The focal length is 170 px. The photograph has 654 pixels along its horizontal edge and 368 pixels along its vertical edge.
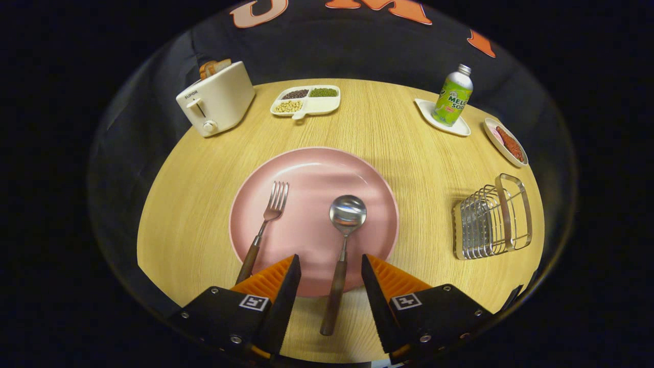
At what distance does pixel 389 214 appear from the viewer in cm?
18.9

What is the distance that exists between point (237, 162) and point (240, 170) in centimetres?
2.6

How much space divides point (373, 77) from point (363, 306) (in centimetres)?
73.6

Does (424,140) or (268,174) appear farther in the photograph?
(424,140)

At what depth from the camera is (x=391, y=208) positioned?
186 millimetres

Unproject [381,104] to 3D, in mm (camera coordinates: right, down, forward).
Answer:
(119, -235, 337)

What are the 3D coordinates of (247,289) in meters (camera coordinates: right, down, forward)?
(-0.055, 0.073, 0.080)

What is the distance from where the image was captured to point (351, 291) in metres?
0.165

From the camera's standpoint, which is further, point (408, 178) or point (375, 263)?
point (408, 178)

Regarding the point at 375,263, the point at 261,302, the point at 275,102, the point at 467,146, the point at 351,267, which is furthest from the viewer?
the point at 275,102

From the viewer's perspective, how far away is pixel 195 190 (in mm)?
245

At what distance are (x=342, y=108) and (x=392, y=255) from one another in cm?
33.7

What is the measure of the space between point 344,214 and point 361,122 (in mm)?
218

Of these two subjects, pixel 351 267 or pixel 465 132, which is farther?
pixel 465 132

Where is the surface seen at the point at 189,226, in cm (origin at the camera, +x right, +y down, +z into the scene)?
(-25.0, 7.3, 21.0)

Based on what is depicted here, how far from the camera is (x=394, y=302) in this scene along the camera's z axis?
0.063 metres

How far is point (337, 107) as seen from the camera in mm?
304

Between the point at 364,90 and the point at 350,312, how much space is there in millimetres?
541

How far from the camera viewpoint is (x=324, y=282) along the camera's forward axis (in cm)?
15.9

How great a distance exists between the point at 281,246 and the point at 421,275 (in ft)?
0.606

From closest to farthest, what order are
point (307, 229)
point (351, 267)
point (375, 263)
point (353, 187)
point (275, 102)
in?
1. point (375, 263)
2. point (351, 267)
3. point (307, 229)
4. point (353, 187)
5. point (275, 102)

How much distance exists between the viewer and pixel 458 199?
21.4 cm

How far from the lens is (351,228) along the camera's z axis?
0.623ft
